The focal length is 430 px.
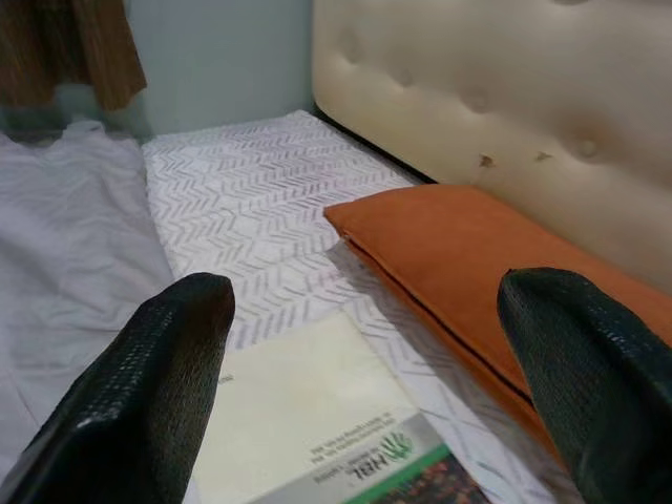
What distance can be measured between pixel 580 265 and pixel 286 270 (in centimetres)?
34.7

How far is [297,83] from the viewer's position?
97.4cm

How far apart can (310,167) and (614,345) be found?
0.760 metres

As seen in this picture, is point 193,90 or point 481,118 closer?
point 481,118

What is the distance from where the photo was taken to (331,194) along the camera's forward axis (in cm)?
72.9

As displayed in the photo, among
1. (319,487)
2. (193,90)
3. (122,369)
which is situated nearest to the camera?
(122,369)

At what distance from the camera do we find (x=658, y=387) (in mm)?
58

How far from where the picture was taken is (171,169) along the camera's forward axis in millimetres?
765

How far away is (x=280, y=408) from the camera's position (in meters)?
0.401

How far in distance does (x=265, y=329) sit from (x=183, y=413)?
419 mm

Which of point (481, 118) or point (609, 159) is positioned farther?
point (481, 118)

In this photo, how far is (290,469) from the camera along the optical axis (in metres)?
0.357

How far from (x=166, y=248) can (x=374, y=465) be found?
40.1 centimetres

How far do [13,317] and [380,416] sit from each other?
1.272 ft

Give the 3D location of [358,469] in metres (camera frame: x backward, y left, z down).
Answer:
(-0.360, -0.017, 0.186)

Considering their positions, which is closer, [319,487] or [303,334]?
[319,487]

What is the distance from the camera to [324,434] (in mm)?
384

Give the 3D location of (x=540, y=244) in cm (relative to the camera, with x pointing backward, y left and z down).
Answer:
(-46.2, -22.2, -0.9)

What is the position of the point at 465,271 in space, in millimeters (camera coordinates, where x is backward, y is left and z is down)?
(-423, -128, 19)

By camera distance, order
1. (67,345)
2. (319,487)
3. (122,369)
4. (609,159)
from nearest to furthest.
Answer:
(122,369)
(319,487)
(67,345)
(609,159)

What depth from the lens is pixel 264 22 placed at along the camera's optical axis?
86.4 centimetres

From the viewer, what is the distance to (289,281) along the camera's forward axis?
54.8 centimetres

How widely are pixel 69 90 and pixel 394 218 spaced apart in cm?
65.6
